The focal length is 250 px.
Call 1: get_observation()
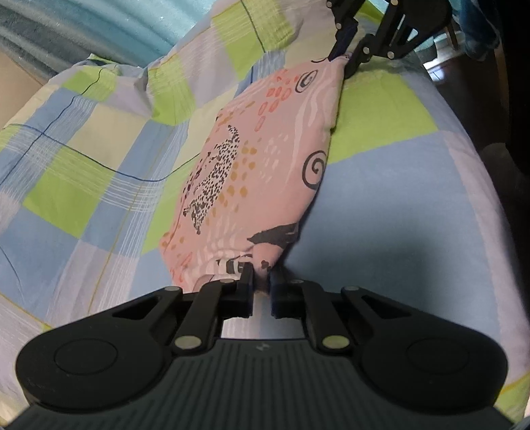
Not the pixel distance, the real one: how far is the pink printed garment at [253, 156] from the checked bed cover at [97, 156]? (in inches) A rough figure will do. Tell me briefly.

It comes to 17 in.

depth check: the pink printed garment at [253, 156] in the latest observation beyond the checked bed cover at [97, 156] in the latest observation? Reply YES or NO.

NO.

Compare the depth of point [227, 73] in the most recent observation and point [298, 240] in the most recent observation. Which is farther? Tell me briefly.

That's point [227, 73] in the most recent observation.

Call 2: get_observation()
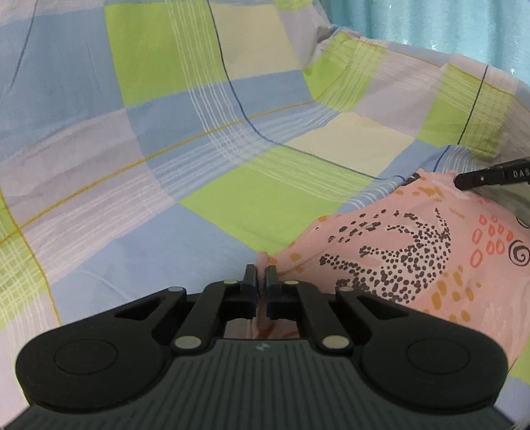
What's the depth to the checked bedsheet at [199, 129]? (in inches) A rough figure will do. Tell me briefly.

The depth is 13 in.

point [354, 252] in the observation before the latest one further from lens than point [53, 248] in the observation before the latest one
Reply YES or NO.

NO.

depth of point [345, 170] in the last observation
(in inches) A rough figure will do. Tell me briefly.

Its depth is about 12 in.

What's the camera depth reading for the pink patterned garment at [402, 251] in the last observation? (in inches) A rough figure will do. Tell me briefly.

Its depth is about 6 in.

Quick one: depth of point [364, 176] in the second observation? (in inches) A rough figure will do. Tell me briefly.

Estimated at 11 in.

